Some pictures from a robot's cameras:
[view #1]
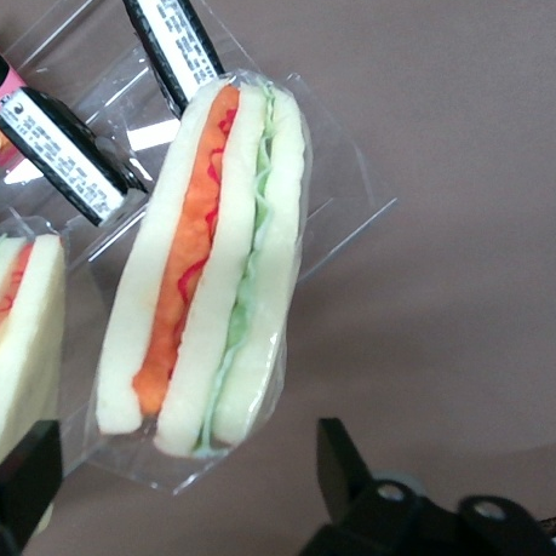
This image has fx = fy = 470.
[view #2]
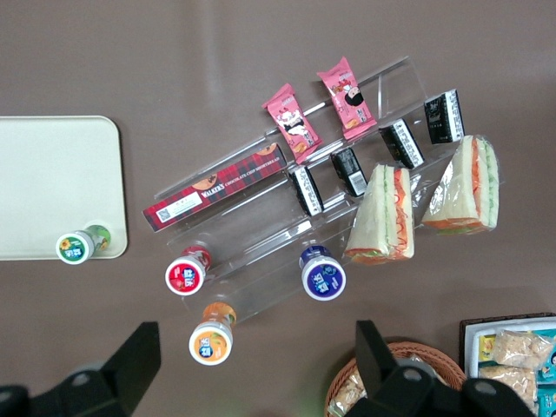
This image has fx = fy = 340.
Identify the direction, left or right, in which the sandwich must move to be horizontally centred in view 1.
right

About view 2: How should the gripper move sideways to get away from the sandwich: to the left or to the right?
left

